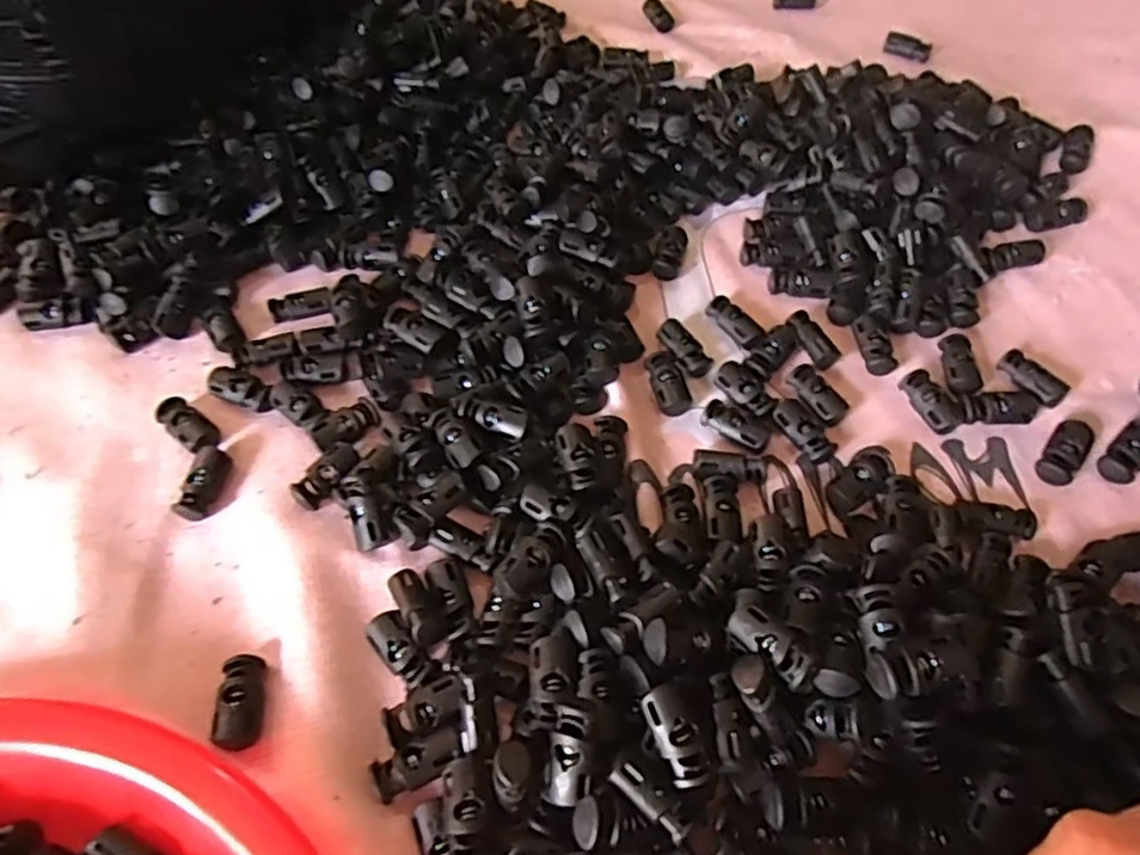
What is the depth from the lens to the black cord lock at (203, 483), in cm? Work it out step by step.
Edge pixels: (220, 448), (187, 520)
Actual span parallel to the image plane ≈ 3.0 cm
Apparent span = √((220 − 187)² + (520 − 448)²) = 79 px
Focal length ≈ 740 px
Distance = focal length × actual span / apparent span = 740 × 3.0 / 79 = 28.1 cm
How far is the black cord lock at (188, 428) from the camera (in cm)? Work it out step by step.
Edge pixels: (162, 401), (216, 447)
Actual span parallel to the image plane ≈ 2.8 cm
Apparent span = √((216 − 162)² + (447 − 401)²) = 71 px
Distance = focal length × actual span / apparent span = 740 × 2.8 / 71 = 29.2 cm
